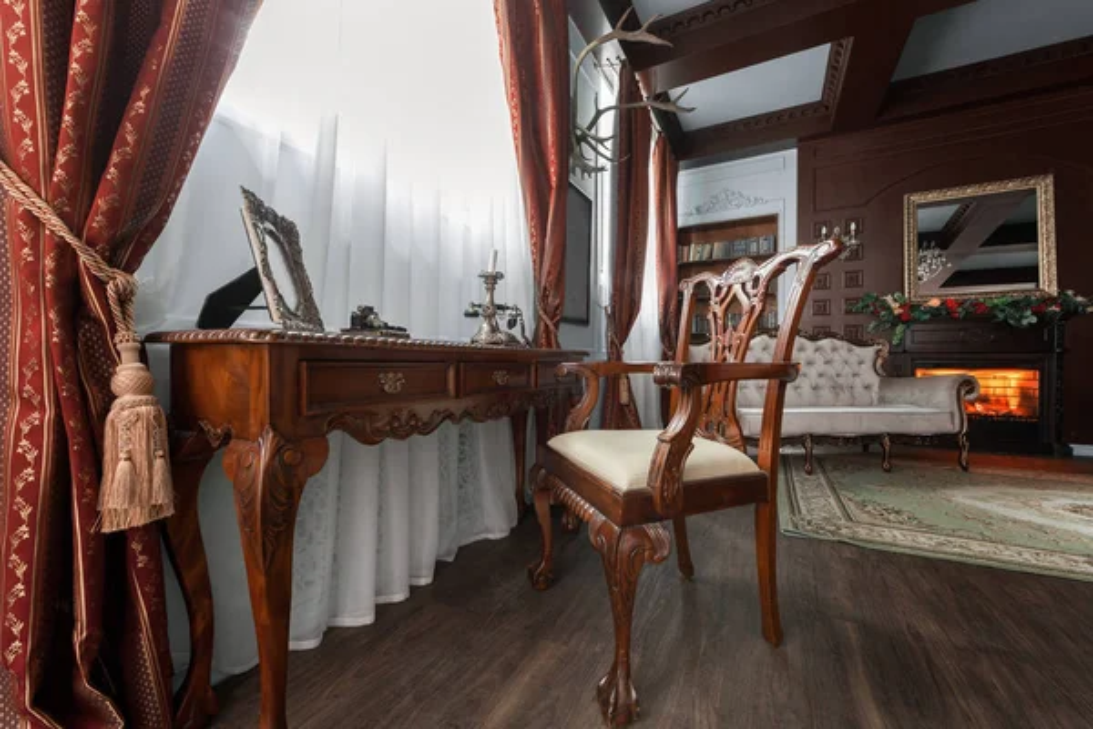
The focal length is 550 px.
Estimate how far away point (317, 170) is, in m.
1.289
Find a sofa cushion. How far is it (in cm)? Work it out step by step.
Position in the image: (855, 421)
Opposite edges: (740, 421), (957, 420)
Apparent span = sqrt((957 - 740)^2 + (421 - 420)^2) = 217 px
Real span: about 114.1 cm
Depth = focal length * real span / apparent span = 550 * 114.1 / 217 = 289.2 cm
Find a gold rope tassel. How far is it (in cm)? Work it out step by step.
Position in the image: (133, 451)
Opposite edges: (133, 343), (133, 525)
Apparent span = 525 - 343 = 182 px
Real span: about 27.1 cm
Depth = focal length * real span / apparent span = 550 * 27.1 / 182 = 81.9 cm
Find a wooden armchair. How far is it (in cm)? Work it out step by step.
Position in the image: (678, 454)
Opposite edges: (602, 709), (802, 246)
Apparent span = sqrt((802 - 602)^2 + (709 - 246)^2) = 504 px
Real span: about 104.6 cm
Depth = focal length * real span / apparent span = 550 * 104.6 / 504 = 114.1 cm
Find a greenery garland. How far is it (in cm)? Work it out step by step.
Position in the image: (968, 308)
Opposite edges: (851, 310), (1092, 307)
Apparent span = sqrt((1092 - 851)^2 + (310 - 307)^2) = 241 px
Real span: about 157.0 cm
Depth = focal length * real span / apparent span = 550 * 157.0 / 241 = 358.3 cm
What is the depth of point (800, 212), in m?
4.529
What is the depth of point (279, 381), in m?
0.855
